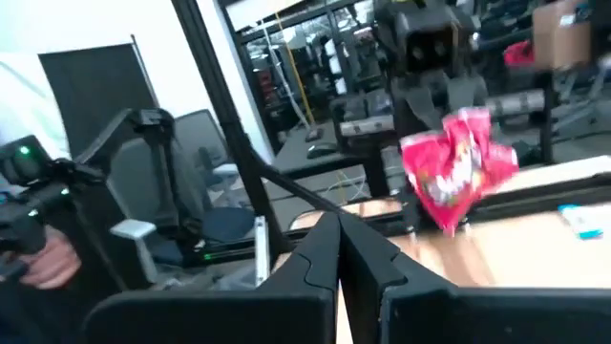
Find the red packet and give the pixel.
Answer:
[456,177]

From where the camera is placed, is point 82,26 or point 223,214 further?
point 82,26

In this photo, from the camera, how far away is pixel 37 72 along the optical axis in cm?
172.7

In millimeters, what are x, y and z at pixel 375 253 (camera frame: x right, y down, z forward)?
(15, 19, 74)

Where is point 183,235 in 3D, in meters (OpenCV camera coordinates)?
(-0.319, 0.158, 0.771)

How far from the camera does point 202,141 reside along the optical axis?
3169mm

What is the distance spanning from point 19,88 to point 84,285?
1198 millimetres

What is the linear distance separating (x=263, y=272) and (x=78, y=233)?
6.063ft

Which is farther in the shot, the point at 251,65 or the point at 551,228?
the point at 251,65

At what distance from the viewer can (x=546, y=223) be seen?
0.56m

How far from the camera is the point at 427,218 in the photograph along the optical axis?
64.6 centimetres

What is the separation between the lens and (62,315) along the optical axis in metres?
1.80

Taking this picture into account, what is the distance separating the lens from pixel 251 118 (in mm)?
3586

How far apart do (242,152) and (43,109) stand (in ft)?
5.78

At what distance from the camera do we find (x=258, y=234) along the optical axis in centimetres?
69.7

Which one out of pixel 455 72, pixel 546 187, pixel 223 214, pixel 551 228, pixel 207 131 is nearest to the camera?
pixel 455 72

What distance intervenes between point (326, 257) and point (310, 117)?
368.3 cm

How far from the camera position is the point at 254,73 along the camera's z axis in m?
3.68
